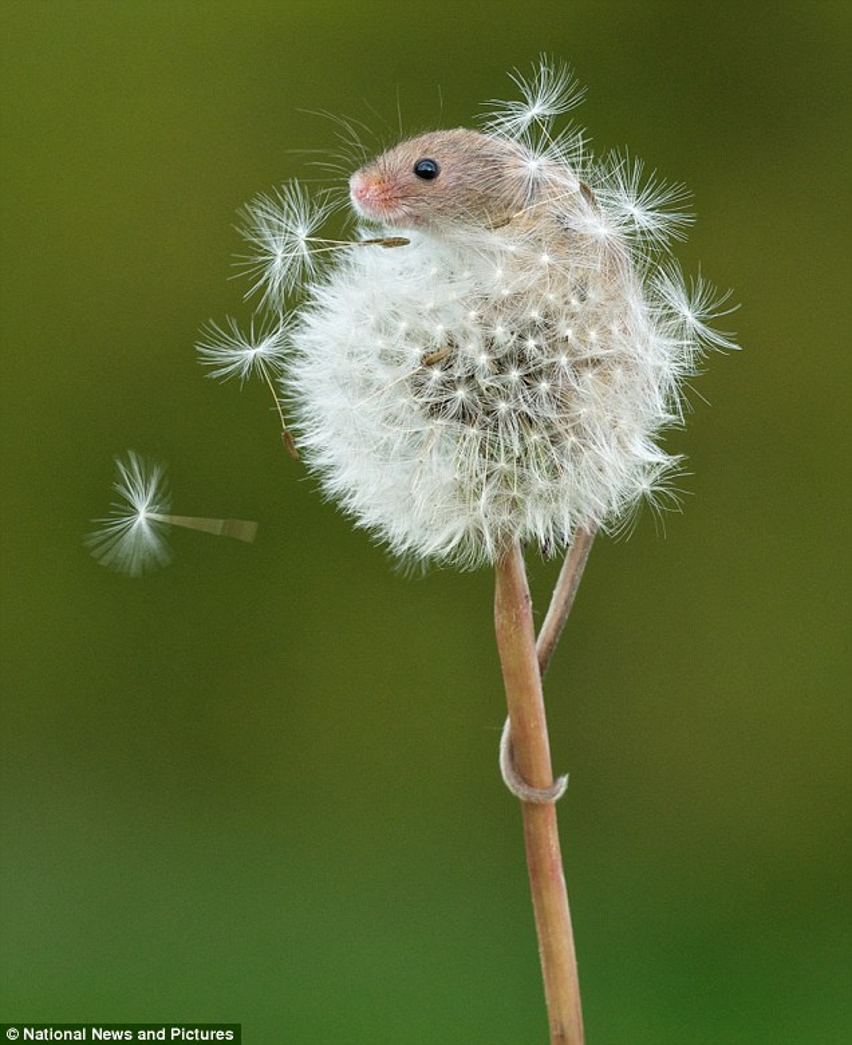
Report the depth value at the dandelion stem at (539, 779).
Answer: 212 mm
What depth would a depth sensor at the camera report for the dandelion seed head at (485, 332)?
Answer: 204 mm
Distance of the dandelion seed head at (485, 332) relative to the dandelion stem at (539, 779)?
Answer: 49 mm
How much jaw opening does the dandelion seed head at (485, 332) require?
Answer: 49 mm
